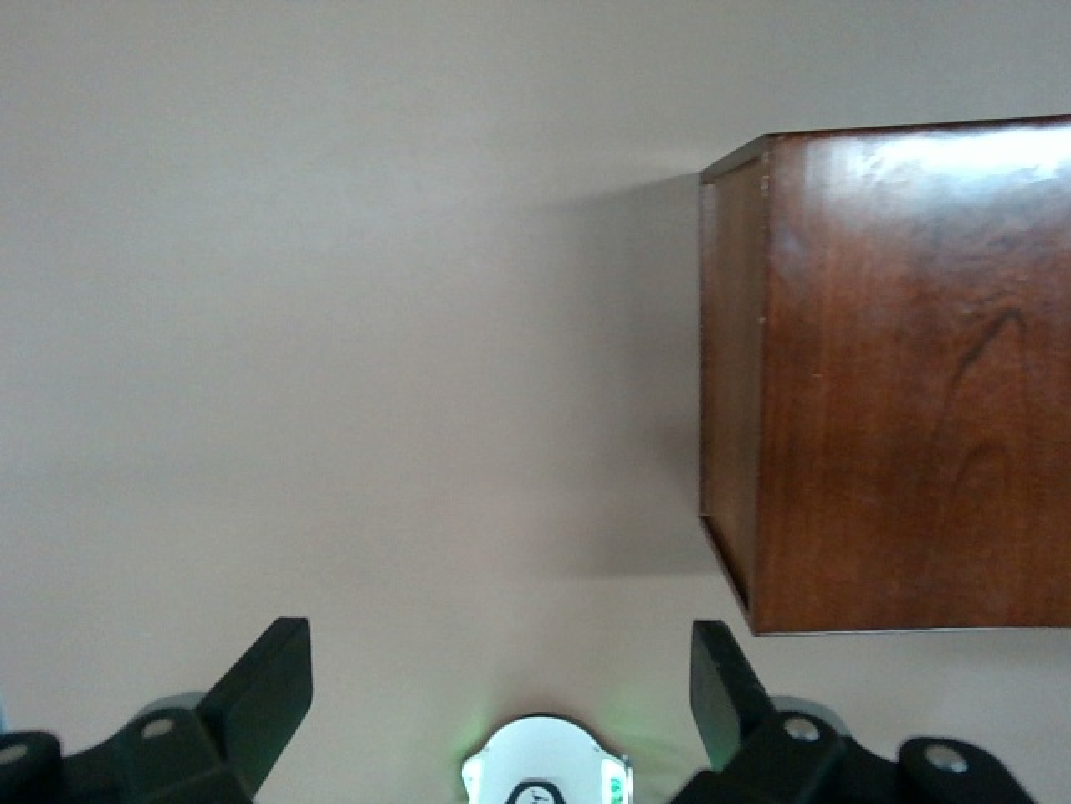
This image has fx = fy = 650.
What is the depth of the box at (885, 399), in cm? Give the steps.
Actual span ≈ 33.8 cm
Edges: (885, 129), (885, 628)
Span in the image = 628 - 129 = 499 px
Distance = focal length × actual span / span in the image = 650 × 33.8 / 499 = 44.0 cm
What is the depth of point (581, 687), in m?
0.730
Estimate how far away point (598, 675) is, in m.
0.725
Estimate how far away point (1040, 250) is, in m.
0.399
